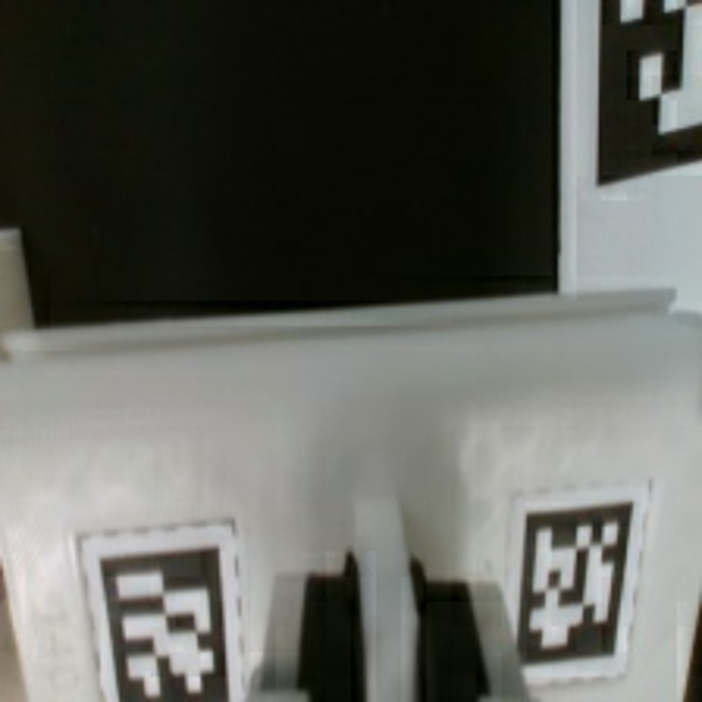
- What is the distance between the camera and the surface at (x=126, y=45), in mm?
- Somewhere near 124mm.
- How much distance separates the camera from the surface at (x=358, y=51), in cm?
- I'd estimate 12.9cm.
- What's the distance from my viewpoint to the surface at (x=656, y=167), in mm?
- 144mm or so.
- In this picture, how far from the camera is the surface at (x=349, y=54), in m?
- The depth is 0.129m.
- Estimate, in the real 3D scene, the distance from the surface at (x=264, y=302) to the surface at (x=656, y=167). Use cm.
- That's roughly 11.5cm.
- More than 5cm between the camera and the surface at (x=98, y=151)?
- yes
